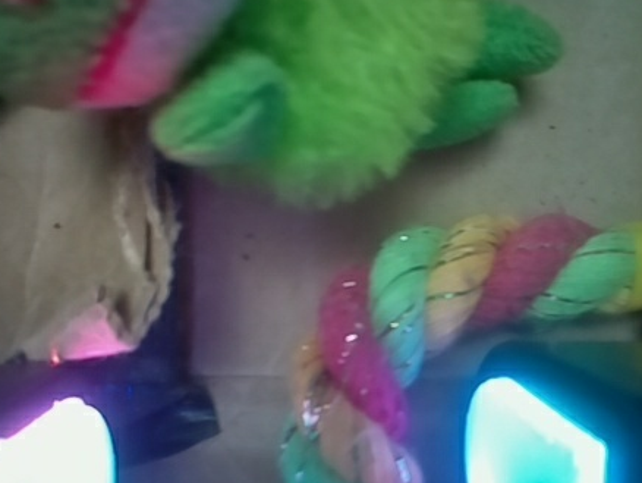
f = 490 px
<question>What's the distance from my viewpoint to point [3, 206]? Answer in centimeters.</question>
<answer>9.5 centimeters</answer>
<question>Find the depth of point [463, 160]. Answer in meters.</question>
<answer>0.099 meters</answer>
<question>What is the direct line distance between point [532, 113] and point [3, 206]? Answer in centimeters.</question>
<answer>11.2 centimeters</answer>
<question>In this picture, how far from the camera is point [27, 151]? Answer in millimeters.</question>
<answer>94 millimeters</answer>
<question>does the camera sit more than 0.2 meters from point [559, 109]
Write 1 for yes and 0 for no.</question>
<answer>0</answer>
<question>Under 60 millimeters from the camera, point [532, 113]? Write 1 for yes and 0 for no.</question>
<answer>0</answer>
